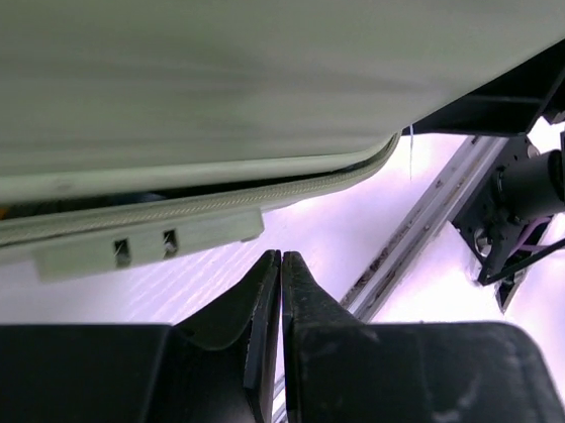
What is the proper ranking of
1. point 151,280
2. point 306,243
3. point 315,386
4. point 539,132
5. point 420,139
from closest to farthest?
point 315,386
point 151,280
point 306,243
point 420,139
point 539,132

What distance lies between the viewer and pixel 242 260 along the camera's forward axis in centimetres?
25.7

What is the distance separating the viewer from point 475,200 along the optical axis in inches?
15.32

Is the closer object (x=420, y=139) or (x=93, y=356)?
(x=93, y=356)

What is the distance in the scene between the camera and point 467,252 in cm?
37.3

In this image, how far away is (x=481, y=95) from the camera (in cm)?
19.3

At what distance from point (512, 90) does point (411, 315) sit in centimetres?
19.5

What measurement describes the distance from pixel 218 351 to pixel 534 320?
0.455 metres

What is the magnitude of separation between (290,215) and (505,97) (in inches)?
6.03

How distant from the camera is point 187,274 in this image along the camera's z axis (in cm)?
23.8

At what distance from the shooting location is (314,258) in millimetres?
286

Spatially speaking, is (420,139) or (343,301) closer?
(343,301)

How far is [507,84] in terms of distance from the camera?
185mm

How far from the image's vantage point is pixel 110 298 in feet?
0.706

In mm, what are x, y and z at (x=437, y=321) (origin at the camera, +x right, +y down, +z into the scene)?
(133, 95, 334)

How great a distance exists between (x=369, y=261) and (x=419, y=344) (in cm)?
28.7

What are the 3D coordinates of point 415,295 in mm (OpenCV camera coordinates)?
(112, 70, 326)
